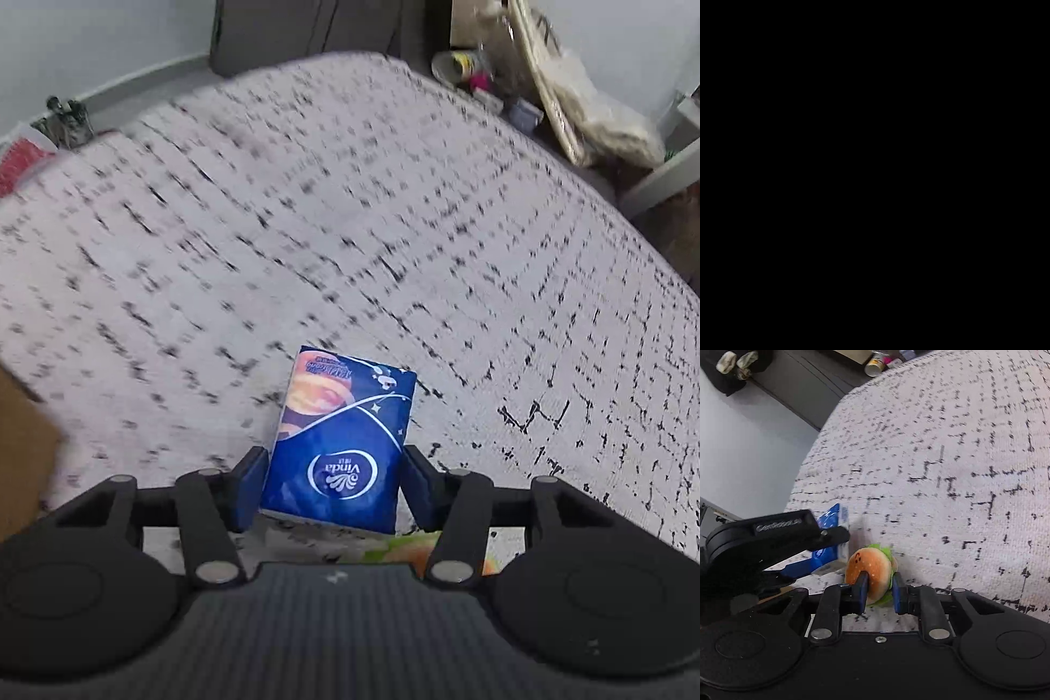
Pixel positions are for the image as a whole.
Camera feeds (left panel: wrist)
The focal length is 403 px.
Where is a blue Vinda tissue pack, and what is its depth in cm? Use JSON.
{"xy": [342, 431], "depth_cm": 13.7}
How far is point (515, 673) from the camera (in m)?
0.037
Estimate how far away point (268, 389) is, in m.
0.198
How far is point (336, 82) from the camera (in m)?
0.371
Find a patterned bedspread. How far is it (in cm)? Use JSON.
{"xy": [393, 242], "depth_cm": 26.3}
